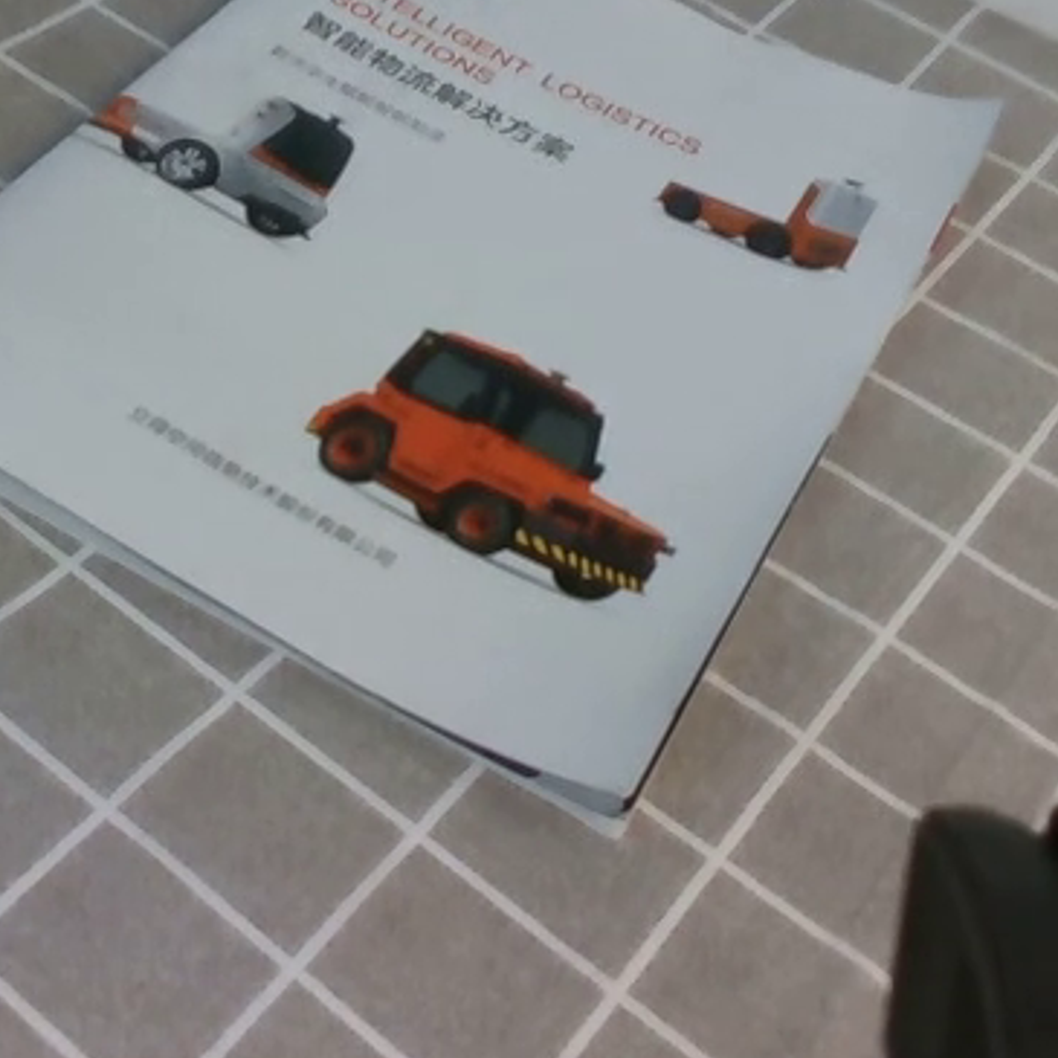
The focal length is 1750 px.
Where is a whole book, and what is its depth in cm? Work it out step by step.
Pixel: (427, 314)
Opposite edges: (117, 98), (810, 474)
Apparent span = √((810 − 117)² + (474 − 98)²) = 788 px
Physical span ≈ 21.3 cm
Distance = focal length × physical span / apparent span = 1750 × 21.3 / 788 = 47.3 cm
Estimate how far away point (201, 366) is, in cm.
42.9
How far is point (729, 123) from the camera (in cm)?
53.1
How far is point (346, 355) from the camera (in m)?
0.439
